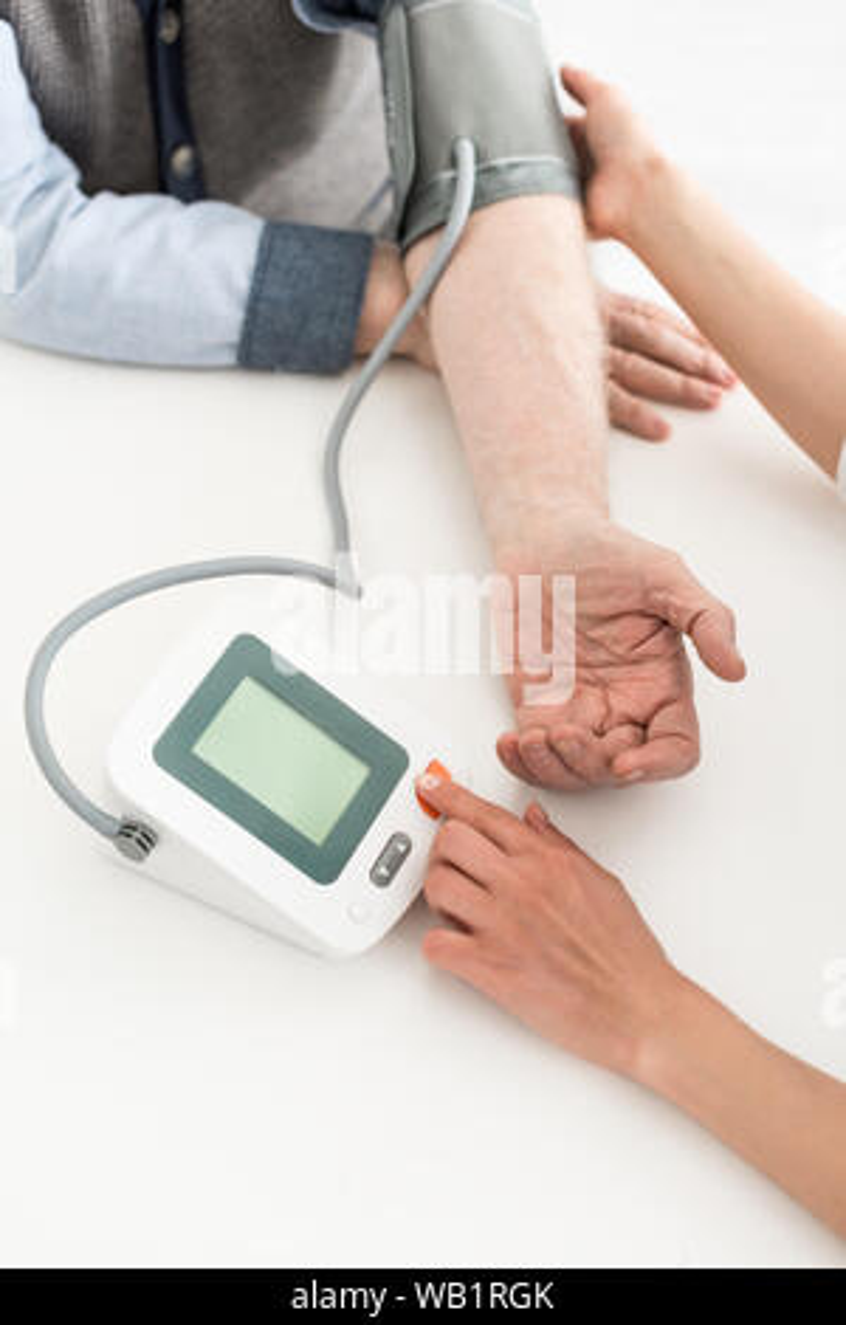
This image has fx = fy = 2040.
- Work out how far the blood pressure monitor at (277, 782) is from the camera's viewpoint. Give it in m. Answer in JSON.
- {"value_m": 0.905}
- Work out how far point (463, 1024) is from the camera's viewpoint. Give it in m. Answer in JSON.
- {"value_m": 0.896}
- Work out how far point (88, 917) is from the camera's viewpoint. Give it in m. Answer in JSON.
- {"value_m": 0.916}
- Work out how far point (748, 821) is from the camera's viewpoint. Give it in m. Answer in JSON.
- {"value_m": 0.948}
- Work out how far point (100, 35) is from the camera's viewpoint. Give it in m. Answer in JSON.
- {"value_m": 1.086}
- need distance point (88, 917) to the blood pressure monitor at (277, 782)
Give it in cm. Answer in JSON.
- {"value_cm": 10.6}
